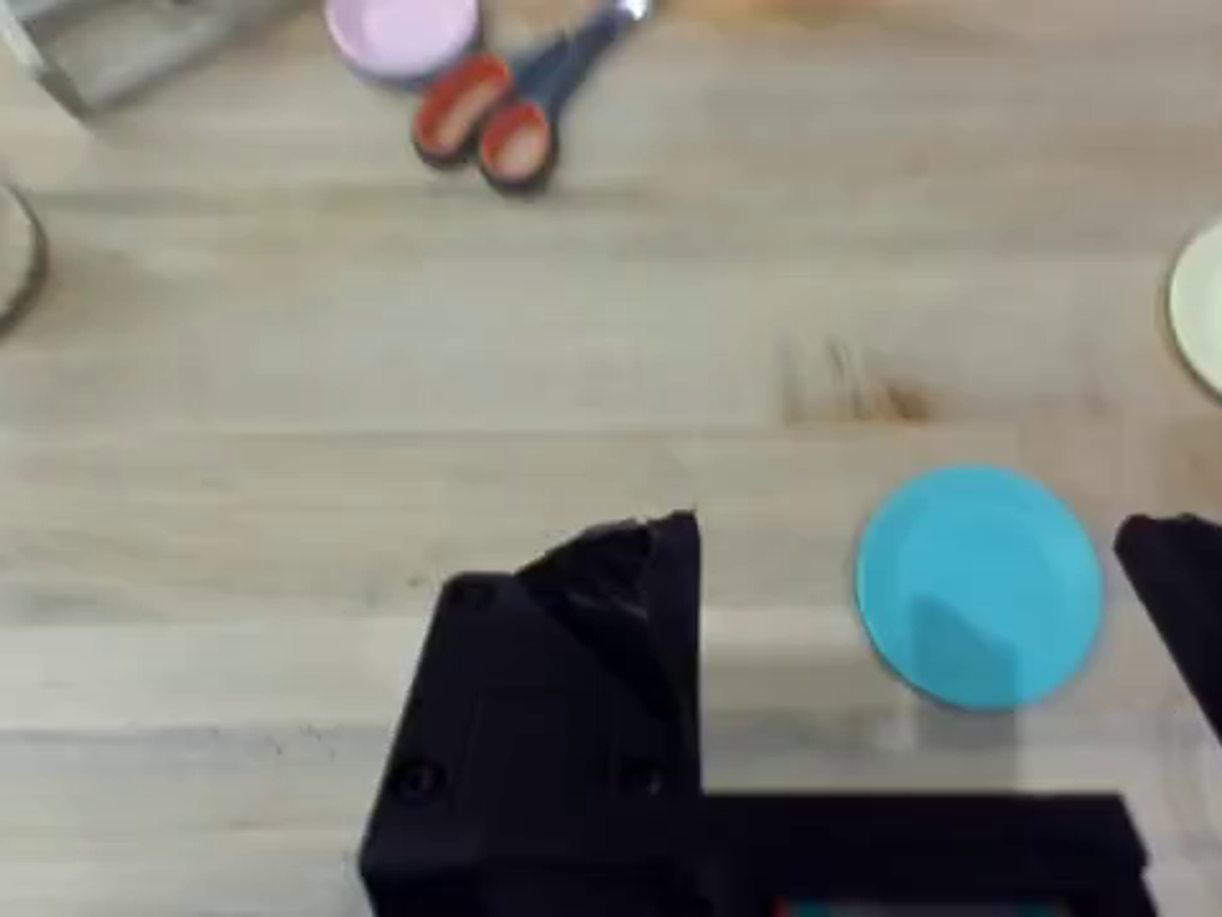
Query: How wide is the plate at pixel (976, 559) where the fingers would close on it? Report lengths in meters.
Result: Around 0.114 meters across.
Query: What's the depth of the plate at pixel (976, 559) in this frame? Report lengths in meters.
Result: Looks like 0.440 meters.
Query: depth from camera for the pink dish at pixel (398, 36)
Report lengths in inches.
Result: Around 19.8 inches.
